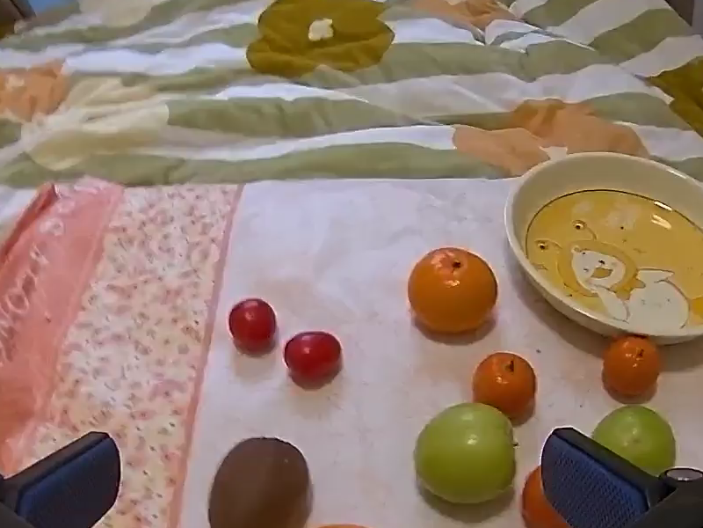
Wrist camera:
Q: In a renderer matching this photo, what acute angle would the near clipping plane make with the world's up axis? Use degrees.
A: 44
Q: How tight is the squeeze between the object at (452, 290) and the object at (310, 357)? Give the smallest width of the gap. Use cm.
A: 5.3
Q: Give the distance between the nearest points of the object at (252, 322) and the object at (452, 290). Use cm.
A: 8.7
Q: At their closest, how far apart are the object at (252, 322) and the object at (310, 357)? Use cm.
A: 2.1
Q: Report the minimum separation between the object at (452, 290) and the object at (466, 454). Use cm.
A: 8.3
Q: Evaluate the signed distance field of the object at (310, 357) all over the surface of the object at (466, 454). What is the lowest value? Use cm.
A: 8.3
